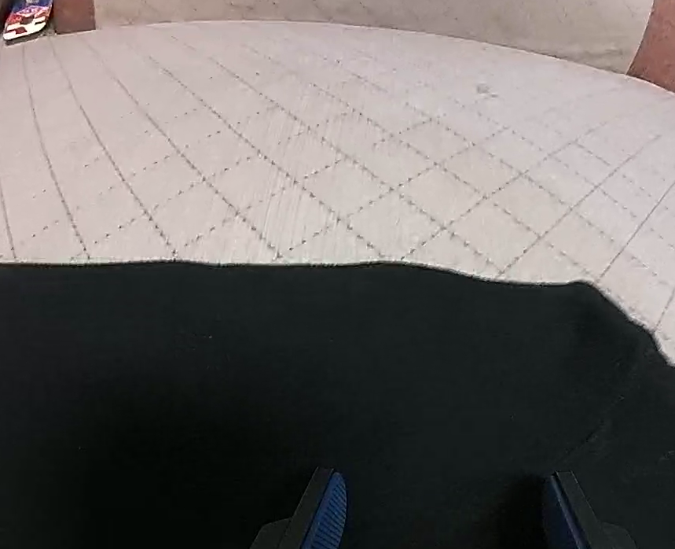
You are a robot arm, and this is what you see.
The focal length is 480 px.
distance from pixel 461,27 to the pale quilted cushion @ 322,152?
=> 0.313 meters
What's the as-the-crow-flies distance from pixel 145,398 to pixel 390,395?
=> 0.071 meters
Could you figure out which of the pale quilted cushion @ 322,152 and pixel 544,408 is farther away?
=> The pale quilted cushion @ 322,152
Range to pixel 390,395?
=> 0.131 meters
What's the depth to pixel 145,398?
=> 0.128 meters
Of the two, pixel 461,27 and pixel 522,121, which is closest to the camera?
=> Pixel 522,121
